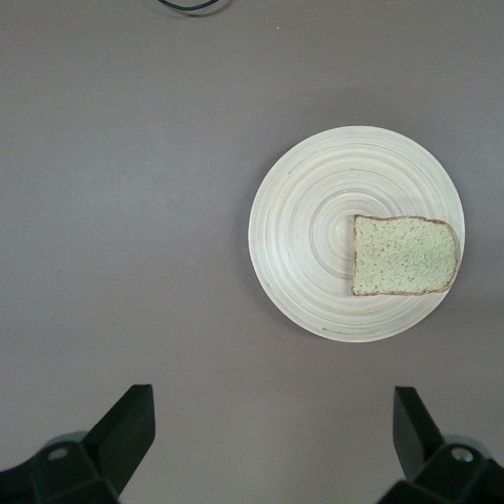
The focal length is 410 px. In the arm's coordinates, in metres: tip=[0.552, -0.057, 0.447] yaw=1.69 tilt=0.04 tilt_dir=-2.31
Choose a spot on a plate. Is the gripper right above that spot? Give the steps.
Plate: pixel (308, 230)
Where the gripper would land: (300, 280)
Error right in the picture: about 0.013 m
Error up in the picture: about 0.074 m
Picture right, in the arm's axes = (cos(yaw), sin(yaw)) = (cos(1.69), sin(1.69)) = (-0.119, 0.993)
Picture up, in the arm's axes = (-sin(yaw), cos(yaw)) = (-0.993, -0.119)
Move = error right * picture right + error up * picture up = 0.013 * (-0.119, 0.993) + 0.074 * (-0.993, -0.119) = (-0.075, 0.004) m
Goal = tip + move = (0.552, -0.057) + (-0.075, 0.004) = (0.477, -0.053) m
Length of the move = sqrt((-0.075)^2 + 0.004^2) = 0.075 m
Lined up (within 0.02 m)? 0.075 >= 0.02, so no
